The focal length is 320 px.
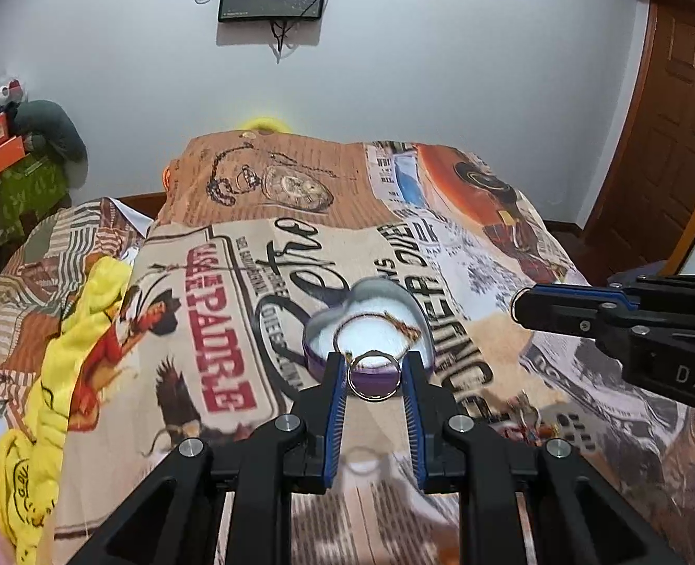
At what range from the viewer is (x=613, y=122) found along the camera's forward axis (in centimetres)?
136.0

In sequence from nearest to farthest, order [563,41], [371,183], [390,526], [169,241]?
[390,526]
[169,241]
[371,183]
[563,41]

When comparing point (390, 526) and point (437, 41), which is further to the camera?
point (437, 41)

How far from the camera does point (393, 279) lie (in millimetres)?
330

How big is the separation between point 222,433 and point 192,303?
12.5 cm

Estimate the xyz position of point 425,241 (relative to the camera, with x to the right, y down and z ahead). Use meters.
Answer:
(0.104, -0.055, 0.418)

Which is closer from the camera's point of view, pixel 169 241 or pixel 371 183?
pixel 169 241

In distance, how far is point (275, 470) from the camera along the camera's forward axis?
0.206ft

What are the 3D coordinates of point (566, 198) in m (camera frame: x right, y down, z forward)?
(1.462, -0.571, 1.750)

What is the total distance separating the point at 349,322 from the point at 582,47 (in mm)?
2016

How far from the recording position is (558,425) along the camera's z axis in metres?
0.18

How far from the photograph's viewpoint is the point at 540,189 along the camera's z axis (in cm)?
166.9

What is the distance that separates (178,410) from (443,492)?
200 mm

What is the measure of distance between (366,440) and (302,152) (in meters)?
0.61

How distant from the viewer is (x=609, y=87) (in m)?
1.21

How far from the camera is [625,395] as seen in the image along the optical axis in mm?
213

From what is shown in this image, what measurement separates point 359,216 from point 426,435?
1.519 feet

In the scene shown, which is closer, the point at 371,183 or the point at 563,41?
the point at 371,183

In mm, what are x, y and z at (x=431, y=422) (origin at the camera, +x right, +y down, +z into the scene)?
(23, 39, 81)

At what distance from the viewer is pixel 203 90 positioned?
105.6 cm

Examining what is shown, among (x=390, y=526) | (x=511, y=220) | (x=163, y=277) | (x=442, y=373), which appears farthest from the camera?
(x=511, y=220)

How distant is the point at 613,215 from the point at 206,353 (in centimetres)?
226.6

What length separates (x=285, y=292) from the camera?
0.963 ft
